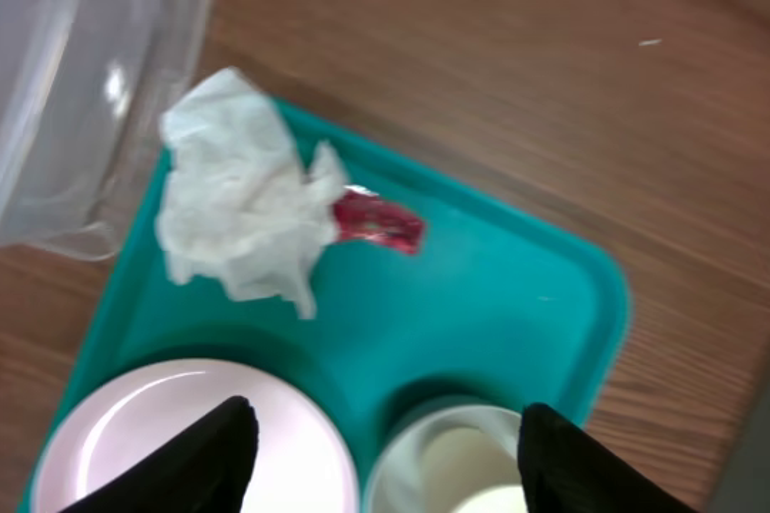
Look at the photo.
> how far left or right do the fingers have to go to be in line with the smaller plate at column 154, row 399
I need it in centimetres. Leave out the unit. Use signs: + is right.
-14.1
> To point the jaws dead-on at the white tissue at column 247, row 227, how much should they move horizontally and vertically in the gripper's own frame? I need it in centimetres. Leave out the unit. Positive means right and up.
[-7.7, -2.4]
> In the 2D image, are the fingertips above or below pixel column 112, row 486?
above
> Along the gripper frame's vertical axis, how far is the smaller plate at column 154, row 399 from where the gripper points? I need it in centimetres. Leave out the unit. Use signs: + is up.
-12.7
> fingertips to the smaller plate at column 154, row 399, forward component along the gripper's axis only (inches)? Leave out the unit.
5.5
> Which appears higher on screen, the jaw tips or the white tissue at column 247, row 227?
the white tissue at column 247, row 227
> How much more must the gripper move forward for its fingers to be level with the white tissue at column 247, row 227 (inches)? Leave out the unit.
6.5
